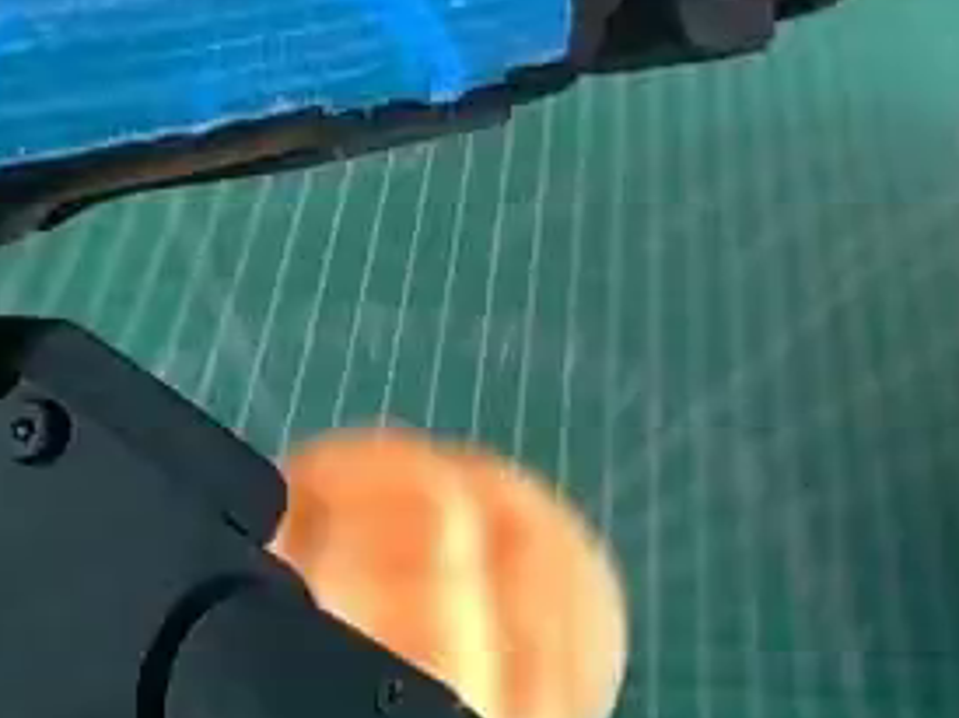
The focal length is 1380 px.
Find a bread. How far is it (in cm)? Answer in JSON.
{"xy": [432, 544], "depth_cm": 21.4}
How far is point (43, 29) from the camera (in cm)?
6.2
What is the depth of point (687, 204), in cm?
34.4
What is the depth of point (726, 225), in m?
0.341
